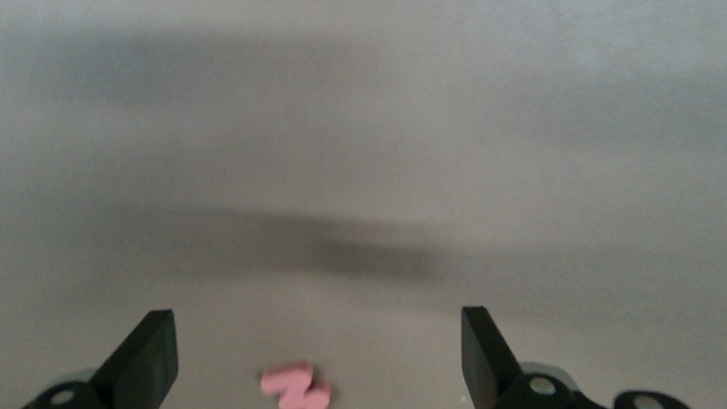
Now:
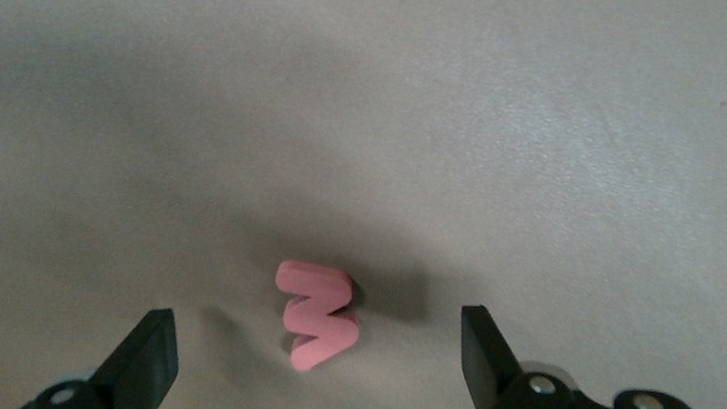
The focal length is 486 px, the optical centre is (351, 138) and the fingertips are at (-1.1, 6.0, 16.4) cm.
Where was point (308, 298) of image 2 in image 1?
[288, 389]
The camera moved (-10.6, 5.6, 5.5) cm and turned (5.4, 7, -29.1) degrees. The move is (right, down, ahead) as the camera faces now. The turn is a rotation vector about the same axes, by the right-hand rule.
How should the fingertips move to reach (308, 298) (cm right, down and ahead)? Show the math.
Match in image 1: (288, 389)
Lens distortion: small
Without the rotation = (288, 389) rotated by (-5.4, -7, 29.1) degrees = (85, 375)
Disparity in x = 85 - 308 = -223 px
Pixels from centre = 85 - 351 = -266 px
Depth = (focal length * move right - pixels from centre * move ahead) / disparity = (486 * (-10.6) - (-266) * 5.5) / (-223) = (-5151.6 - (-1463)) / (-223) = -3688.6 / (-223) = 16.5 cm
Right of the camera = (x - centre x) * depth / focal length = (308 - 351) * 16.5 / 486 = -1.5 cm
Down from the camera = (y - centre y) * depth / focal length = (298 - 138) * 16.5 / 486 = 5.4 cm
Offset = (right, down, depth) - fingertips = (-1.5, 5.4, 16.5) - (-1.1, 6.0, 16.4) = (-0.4, -0.6, 0.1) cm
Between the fingers? yes
